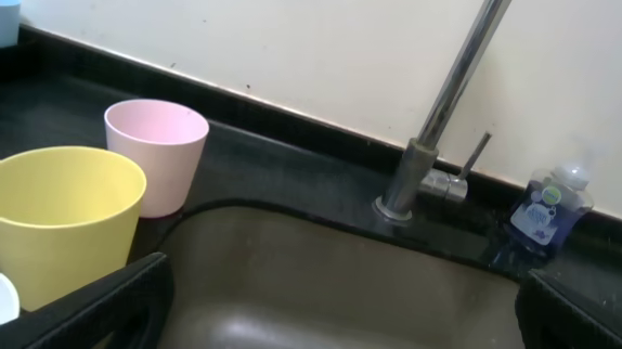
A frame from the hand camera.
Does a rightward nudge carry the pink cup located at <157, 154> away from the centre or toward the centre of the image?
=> toward the centre
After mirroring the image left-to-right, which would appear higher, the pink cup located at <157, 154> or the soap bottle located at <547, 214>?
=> the pink cup
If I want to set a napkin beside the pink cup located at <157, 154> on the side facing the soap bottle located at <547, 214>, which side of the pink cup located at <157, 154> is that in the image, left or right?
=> right
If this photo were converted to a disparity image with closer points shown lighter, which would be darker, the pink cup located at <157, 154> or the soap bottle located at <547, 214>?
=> the soap bottle
